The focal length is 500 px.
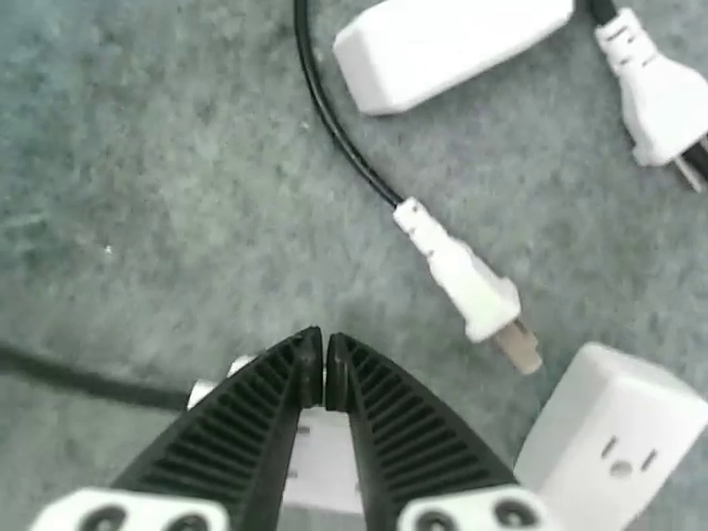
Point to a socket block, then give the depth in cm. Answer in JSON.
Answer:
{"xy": [614, 444], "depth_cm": 13.3}

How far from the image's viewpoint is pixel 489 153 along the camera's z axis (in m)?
0.147

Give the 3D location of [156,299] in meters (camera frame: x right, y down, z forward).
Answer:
(-0.054, 0.011, 0.141)

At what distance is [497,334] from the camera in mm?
144

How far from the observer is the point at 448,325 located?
150 millimetres

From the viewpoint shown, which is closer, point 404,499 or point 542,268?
point 404,499

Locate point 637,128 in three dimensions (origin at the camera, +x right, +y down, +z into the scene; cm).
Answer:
(8.3, -3.8, 14.5)

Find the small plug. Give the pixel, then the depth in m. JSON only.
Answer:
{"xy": [470, 290], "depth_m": 0.134}

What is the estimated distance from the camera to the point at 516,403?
155 millimetres

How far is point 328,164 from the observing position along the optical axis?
0.468 ft

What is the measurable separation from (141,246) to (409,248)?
0.076 m

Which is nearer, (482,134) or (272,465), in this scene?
(272,465)

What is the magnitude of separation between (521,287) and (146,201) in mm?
111

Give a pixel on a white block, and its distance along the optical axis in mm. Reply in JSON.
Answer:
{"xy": [322, 458], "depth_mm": 138}

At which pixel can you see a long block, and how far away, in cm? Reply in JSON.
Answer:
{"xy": [443, 45], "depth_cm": 11.4}

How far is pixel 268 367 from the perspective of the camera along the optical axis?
0.115 meters

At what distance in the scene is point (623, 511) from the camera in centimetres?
13.7

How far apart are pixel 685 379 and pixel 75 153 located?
0.195 meters

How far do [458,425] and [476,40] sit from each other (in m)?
0.084

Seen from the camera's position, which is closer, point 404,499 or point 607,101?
point 404,499

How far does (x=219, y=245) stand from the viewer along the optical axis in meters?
0.142
